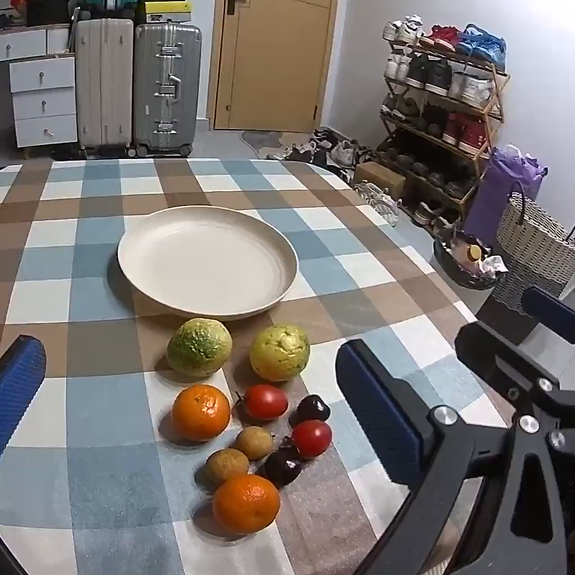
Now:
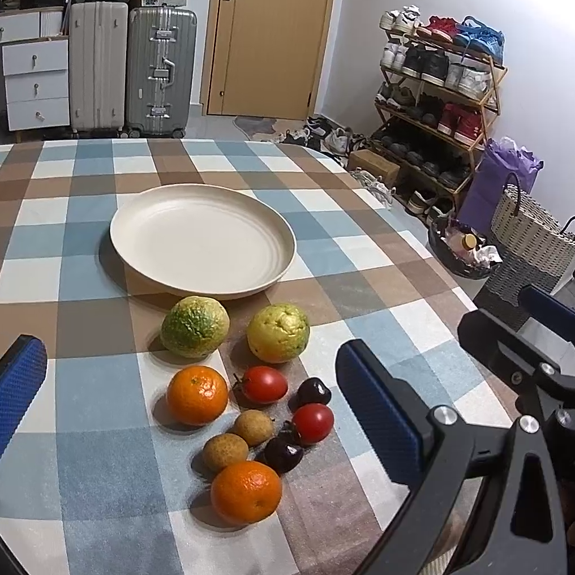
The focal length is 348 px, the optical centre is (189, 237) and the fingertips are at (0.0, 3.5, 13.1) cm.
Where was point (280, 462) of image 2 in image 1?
[279, 475]
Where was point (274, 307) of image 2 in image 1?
[275, 327]
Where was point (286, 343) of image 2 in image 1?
[286, 363]
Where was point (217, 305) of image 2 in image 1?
[220, 327]
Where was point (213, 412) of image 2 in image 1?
[215, 428]
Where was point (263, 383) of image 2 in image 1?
[264, 401]
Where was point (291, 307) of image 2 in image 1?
[291, 328]
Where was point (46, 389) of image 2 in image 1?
[56, 404]
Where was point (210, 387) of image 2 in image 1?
[212, 405]
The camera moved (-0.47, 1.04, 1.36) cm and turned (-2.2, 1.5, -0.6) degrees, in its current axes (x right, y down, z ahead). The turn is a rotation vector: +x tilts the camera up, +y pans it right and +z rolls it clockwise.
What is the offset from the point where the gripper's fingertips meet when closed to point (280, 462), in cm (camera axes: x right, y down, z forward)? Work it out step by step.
Same point in image 1: (279, 475)
Lens distortion: too large to triangulate
Depth by eye ≈ 20.4 cm
Right of the camera ≈ 6.5 cm
Down from the camera ≈ 16.0 cm
Offset = (right, down, depth) - fingertips = (6.5, 16.0, 20.4) - (0.0, 3.5, 13.1) = (6.5, 12.5, 7.3) cm
Between the fingers? no
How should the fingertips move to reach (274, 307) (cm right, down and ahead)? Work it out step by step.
Same point in image 1: (275, 327)
Lens distortion: too large to triangulate
Depth by eye ≈ 29.2 cm
Right of the camera ≈ 7.3 cm
Down from the camera ≈ 6.0 cm
Offset = (right, down, depth) - fingertips = (7.3, 6.0, 29.2) - (0.0, 3.5, 13.1) = (7.3, 2.5, 16.1) cm
Between the fingers? no
